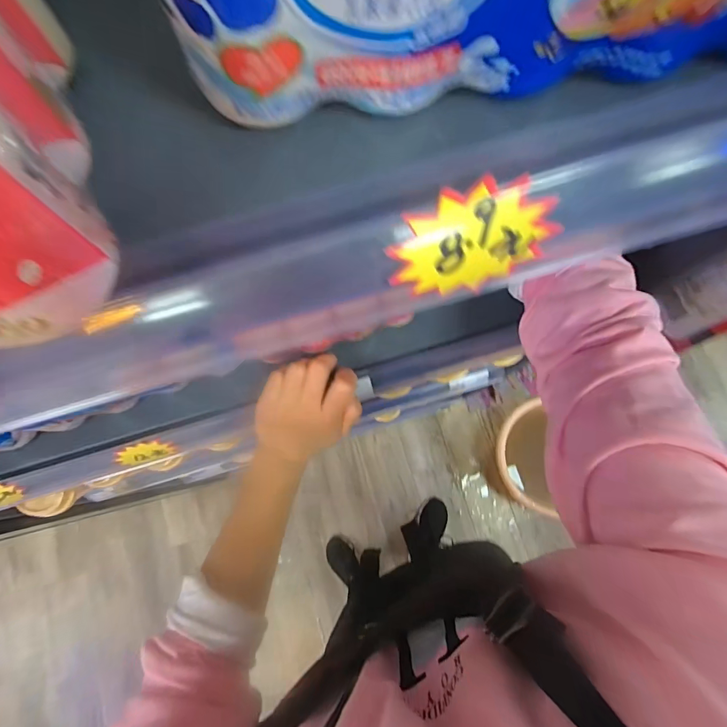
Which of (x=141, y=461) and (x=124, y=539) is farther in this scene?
(x=124, y=539)

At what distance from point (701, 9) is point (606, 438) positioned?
0.692ft

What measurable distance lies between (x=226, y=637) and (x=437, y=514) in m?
1.17

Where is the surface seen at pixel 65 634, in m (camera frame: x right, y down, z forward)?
(-0.972, 0.883, 1.317)

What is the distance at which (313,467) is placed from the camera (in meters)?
1.46

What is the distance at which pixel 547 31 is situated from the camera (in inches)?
4.59

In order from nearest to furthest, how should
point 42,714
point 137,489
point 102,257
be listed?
point 102,257, point 137,489, point 42,714

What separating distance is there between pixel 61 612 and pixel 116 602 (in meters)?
0.17

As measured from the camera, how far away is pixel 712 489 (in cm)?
21.3

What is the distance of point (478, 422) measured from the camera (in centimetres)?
146.6

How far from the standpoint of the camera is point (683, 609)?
17.7 cm

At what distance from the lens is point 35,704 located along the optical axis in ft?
4.27

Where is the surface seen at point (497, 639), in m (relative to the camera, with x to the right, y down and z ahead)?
(0.080, 0.165, 0.241)

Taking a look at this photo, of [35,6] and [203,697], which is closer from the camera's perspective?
[35,6]

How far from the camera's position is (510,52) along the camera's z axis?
123 millimetres

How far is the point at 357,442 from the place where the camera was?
1478 millimetres

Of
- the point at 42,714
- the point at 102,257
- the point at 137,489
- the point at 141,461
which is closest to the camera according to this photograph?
the point at 102,257

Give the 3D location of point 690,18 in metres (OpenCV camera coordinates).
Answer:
(0.095, -0.100, 0.118)

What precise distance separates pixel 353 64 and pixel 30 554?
191.4 cm

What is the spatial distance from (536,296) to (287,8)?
287 mm

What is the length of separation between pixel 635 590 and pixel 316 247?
0.714 feet

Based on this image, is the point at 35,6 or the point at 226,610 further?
the point at 226,610

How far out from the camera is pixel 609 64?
5.27 inches
